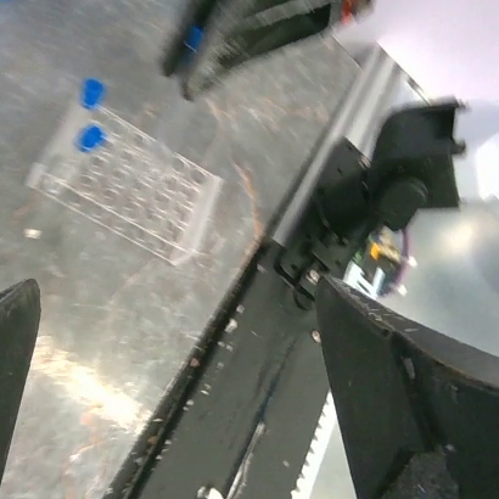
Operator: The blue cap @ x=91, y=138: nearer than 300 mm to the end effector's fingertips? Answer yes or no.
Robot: Yes.
